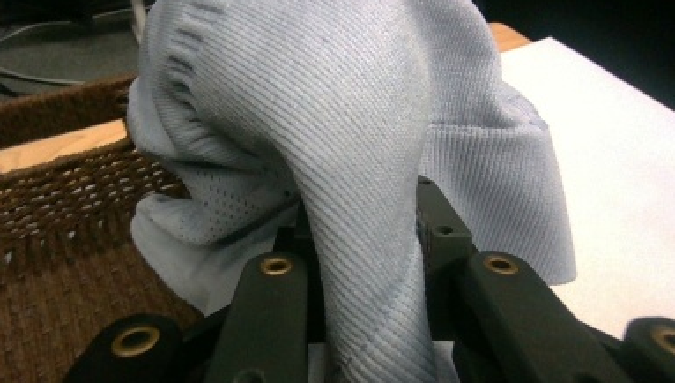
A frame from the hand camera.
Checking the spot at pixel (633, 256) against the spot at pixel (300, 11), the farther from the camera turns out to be the spot at pixel (633, 256).
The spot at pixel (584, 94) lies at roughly 53.1 cm from the camera.
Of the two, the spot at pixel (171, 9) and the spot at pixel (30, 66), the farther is the spot at pixel (30, 66).
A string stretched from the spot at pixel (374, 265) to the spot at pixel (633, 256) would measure 40.0 cm.
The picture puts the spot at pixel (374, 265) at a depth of 7.3 cm.
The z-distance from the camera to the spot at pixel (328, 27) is 7.7 cm.
